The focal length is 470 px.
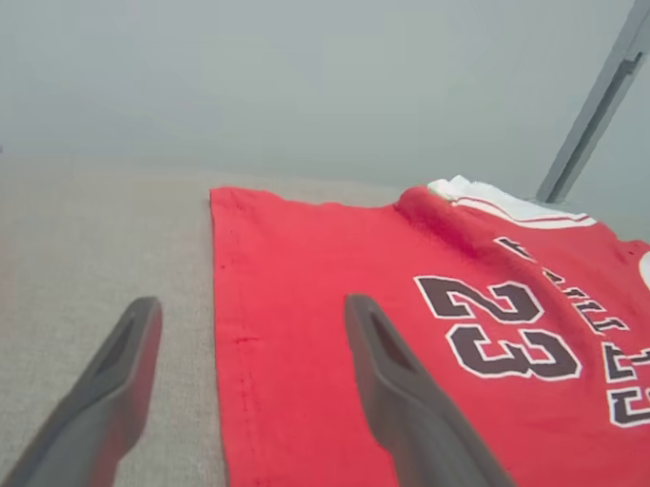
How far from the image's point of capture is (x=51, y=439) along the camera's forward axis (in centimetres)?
6.1

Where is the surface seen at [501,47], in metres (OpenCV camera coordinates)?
(0.265, -0.297, 0.765)

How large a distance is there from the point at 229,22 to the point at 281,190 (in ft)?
1.21

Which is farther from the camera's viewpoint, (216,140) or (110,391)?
(216,140)

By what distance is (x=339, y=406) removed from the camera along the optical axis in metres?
0.24

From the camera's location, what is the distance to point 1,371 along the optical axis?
210mm

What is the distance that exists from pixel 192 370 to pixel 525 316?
22.8cm

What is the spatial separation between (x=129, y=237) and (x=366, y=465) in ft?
0.74

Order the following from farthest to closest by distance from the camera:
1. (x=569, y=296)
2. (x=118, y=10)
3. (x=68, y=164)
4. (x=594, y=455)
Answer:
(x=118, y=10) → (x=68, y=164) → (x=569, y=296) → (x=594, y=455)

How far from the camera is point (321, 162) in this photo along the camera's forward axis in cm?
82.5

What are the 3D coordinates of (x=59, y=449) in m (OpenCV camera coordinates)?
(-0.037, 0.029, 0.059)

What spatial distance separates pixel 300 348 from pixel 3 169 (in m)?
0.32

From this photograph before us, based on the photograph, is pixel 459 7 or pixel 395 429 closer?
pixel 395 429

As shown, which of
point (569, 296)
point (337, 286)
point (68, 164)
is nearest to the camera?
point (337, 286)

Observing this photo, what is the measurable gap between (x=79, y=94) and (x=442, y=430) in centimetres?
78.2

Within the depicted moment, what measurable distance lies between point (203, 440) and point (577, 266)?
0.34 meters

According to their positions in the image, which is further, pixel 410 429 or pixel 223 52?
pixel 223 52

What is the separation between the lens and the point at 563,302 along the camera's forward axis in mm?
328

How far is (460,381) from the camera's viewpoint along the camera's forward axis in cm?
27.2

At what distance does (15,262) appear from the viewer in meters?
0.28

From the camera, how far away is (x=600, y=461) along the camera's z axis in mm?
249

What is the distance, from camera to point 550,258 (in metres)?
0.41

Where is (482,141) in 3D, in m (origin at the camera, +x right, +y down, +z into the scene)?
(0.266, -0.173, 0.851)
